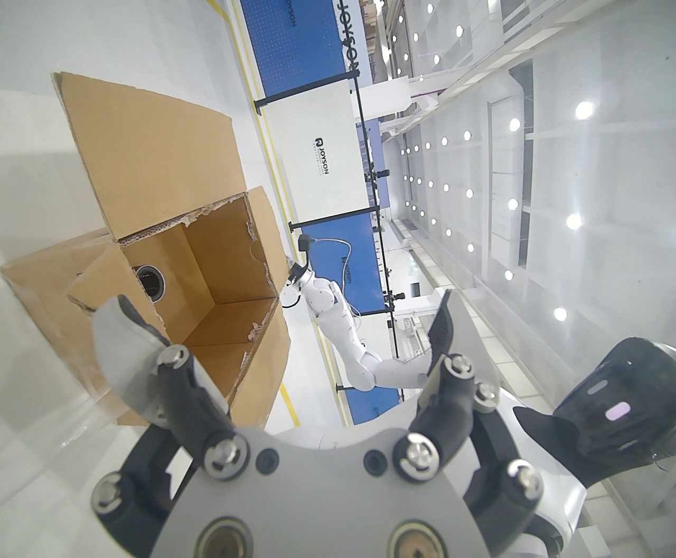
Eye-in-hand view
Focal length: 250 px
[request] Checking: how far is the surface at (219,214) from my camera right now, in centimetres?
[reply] About 47.9 centimetres
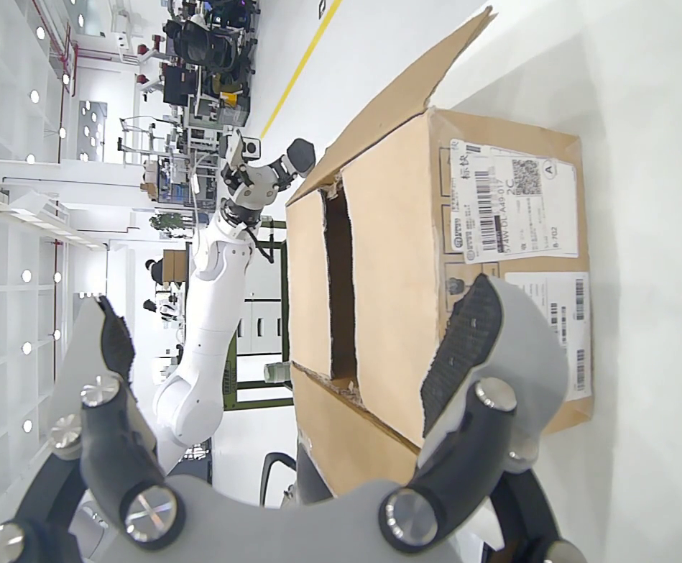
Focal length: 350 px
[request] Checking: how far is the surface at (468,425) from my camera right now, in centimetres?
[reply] About 7.2 centimetres
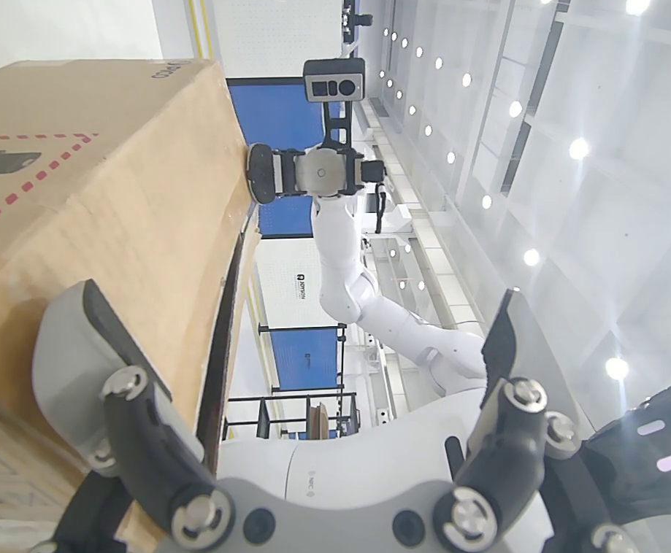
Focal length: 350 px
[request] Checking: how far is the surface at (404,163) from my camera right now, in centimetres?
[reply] About 787.8 centimetres
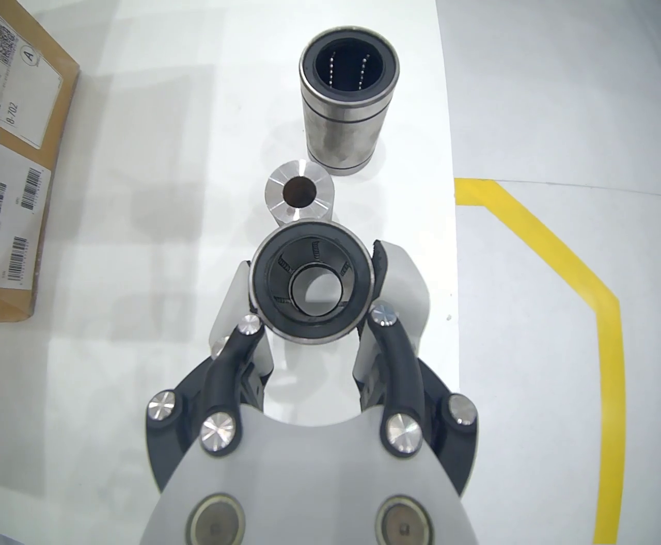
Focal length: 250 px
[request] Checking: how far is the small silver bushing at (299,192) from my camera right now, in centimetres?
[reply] About 13.5 centimetres
